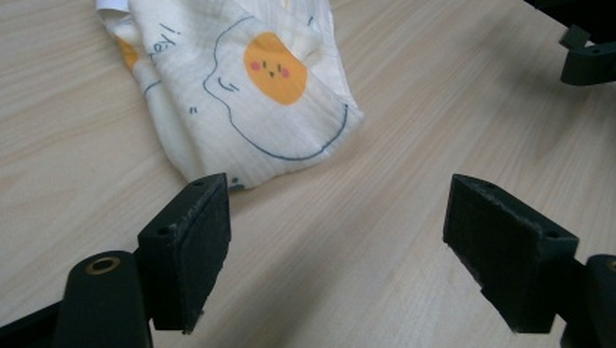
Seen from the camera, the point at x=333, y=121 lies at a depth of 16.4 cm.
The cloth at x=241, y=78 is at a depth of 15.0 cm.
The distance from the camera to the point at x=243, y=109 is 14.4 cm.
The camera sees the point at x=461, y=246 at a depth of 9.0 cm.
The z-distance from the camera to the point at x=497, y=238 is 7.6 cm.
